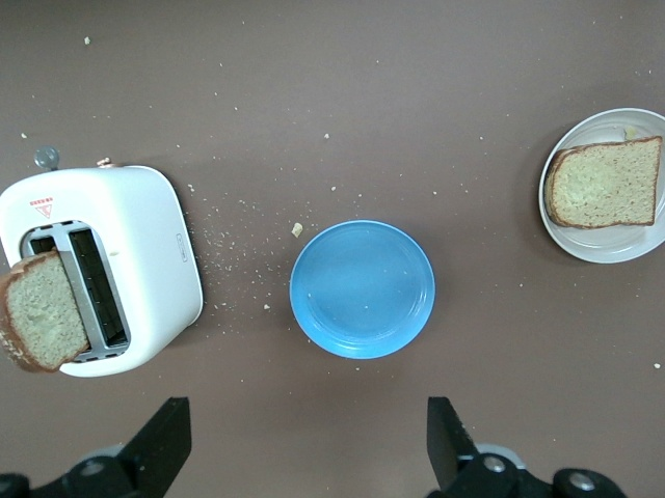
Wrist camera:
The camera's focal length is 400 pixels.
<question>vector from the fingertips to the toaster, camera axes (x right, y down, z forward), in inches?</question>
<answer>-8.4, -3.8, 9.2</answer>
